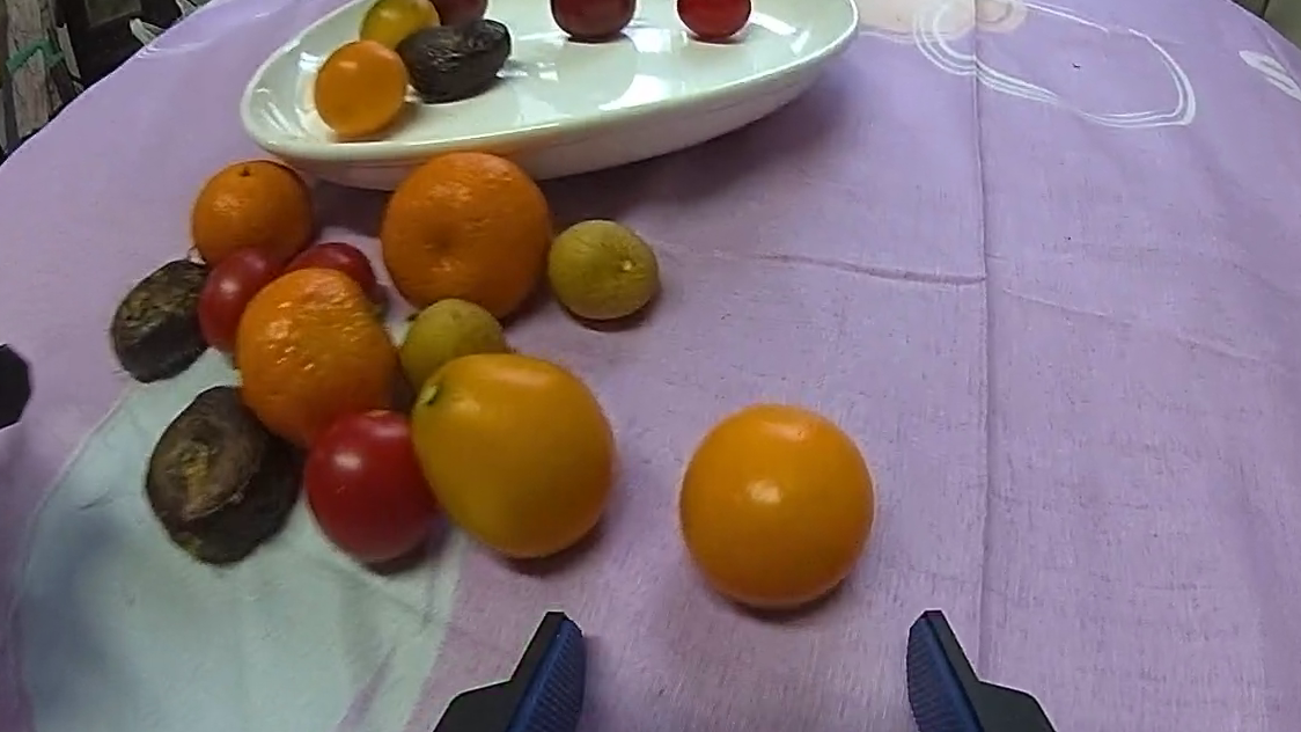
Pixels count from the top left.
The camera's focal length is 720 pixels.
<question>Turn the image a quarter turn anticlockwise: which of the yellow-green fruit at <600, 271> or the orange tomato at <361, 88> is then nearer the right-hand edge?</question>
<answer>the yellow-green fruit</answer>
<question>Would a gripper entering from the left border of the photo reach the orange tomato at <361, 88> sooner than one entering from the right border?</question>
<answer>yes</answer>
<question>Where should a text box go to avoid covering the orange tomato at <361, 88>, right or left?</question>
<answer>right</answer>
